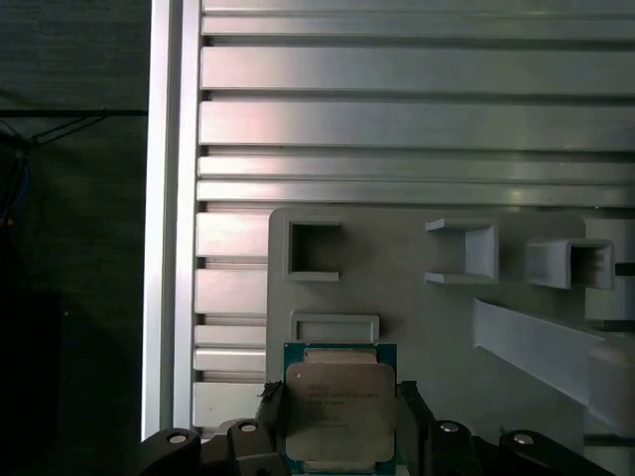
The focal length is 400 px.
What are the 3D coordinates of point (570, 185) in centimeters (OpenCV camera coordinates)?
(18.0, -4.0, 27.5)

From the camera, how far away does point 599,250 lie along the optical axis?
0.23 meters

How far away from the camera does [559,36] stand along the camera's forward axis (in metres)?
0.28

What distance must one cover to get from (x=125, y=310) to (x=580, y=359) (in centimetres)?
117.2

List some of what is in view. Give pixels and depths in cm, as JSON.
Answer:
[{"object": "grey plastic fixture", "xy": [417, 328], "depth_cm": 26.8}, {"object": "cpu", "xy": [339, 411], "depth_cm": 15.1}]

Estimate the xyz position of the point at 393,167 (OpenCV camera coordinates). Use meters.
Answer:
(0.055, -0.053, 0.278)

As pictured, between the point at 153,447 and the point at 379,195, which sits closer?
the point at 153,447

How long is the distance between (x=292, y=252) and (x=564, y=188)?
19.8 cm

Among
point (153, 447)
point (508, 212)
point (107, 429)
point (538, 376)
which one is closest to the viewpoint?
point (153, 447)

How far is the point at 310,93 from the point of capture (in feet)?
0.92

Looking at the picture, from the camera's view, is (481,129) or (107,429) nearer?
(481,129)

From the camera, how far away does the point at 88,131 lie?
1142 mm

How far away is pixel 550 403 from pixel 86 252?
1.20 m

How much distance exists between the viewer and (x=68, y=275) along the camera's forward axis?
112.7 cm

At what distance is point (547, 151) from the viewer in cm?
27.6

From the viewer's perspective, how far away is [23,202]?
113.6cm

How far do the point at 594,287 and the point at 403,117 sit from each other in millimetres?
163

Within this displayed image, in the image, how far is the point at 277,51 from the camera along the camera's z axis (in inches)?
11.00
